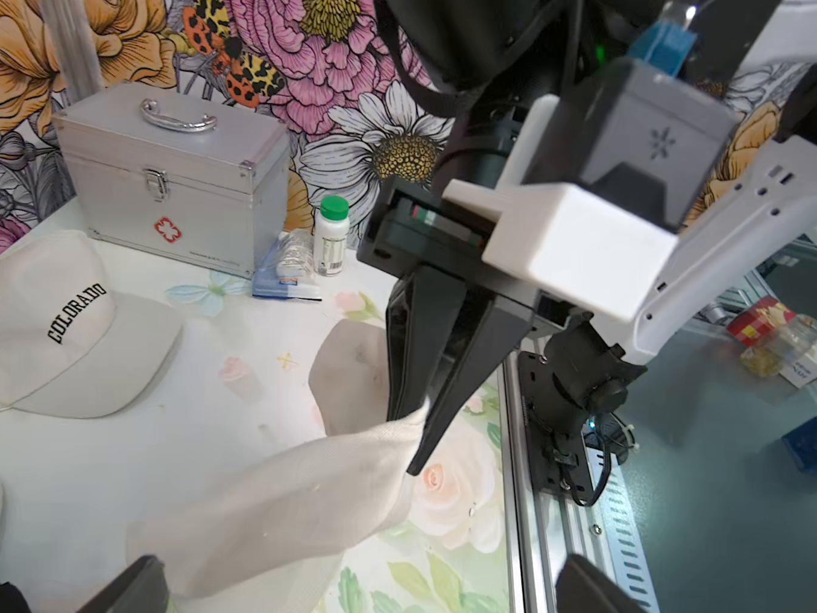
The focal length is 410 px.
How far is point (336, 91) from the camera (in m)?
0.600
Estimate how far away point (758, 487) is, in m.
0.513
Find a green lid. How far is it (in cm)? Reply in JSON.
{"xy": [336, 209], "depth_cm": 56.7}
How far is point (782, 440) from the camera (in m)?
0.568
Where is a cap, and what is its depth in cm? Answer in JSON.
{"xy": [54, 344], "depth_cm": 44.2}
